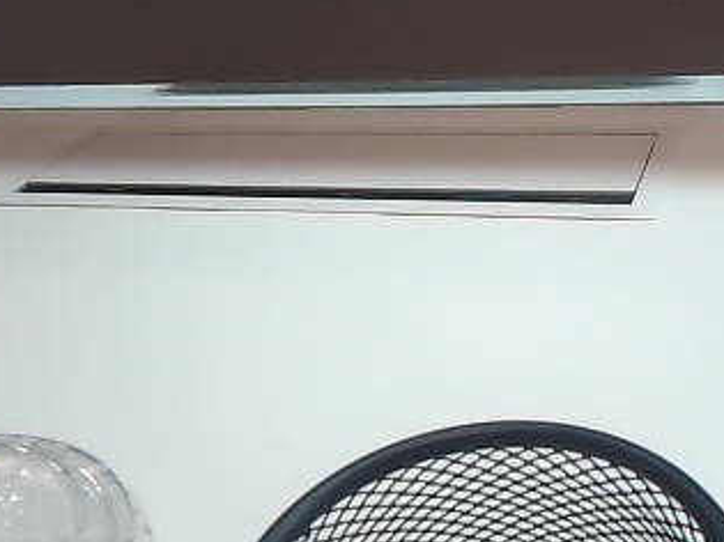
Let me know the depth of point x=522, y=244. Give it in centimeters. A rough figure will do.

The camera is 50 cm from point x=522, y=244.

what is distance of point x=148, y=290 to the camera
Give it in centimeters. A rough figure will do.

Depth: 52 cm.

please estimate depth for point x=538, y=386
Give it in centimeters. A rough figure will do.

39 cm.

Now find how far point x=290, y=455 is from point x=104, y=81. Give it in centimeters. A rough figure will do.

I get 46 cm.

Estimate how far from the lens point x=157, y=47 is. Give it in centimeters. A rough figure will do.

Estimated at 73 cm.

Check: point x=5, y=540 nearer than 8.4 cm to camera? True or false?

False

